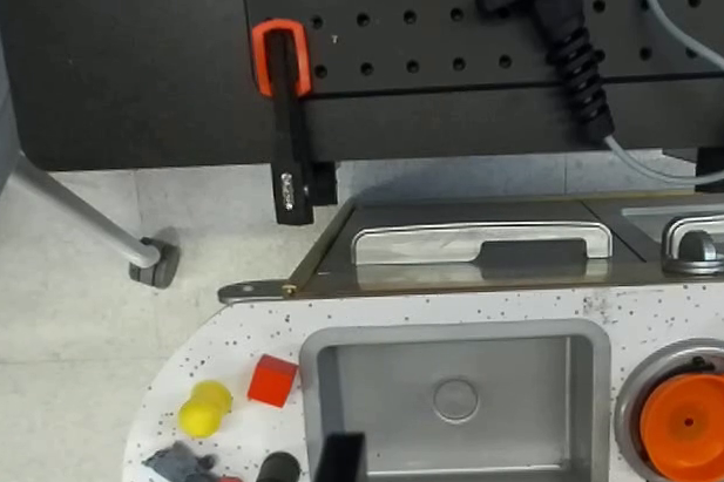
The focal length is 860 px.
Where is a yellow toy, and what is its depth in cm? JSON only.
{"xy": [204, 409], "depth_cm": 70.3}
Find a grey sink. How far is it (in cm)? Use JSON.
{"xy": [459, 409], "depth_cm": 79.1}
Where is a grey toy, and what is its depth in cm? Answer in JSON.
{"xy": [190, 476], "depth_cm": 73.1}
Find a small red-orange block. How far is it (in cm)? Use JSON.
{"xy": [275, 381], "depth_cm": 66.1}
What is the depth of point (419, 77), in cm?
48.2
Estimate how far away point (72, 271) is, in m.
1.276
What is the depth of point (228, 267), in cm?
125.9
